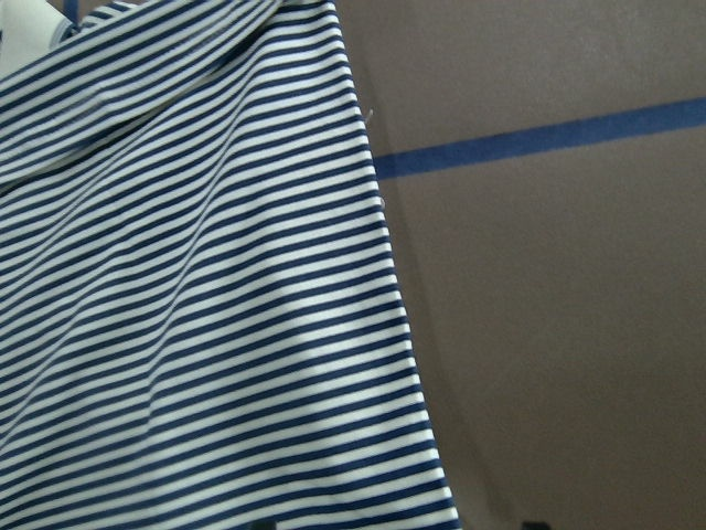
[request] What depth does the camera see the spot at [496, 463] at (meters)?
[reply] 0.177 m.
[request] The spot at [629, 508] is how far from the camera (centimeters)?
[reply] 16.4 cm.
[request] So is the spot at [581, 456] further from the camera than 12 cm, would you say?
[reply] Yes.
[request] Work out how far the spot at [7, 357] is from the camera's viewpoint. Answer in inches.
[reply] 9.6 in.
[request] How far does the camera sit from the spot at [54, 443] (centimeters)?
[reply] 22.6 cm.
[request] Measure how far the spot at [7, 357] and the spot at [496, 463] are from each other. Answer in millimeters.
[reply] 226 mm.
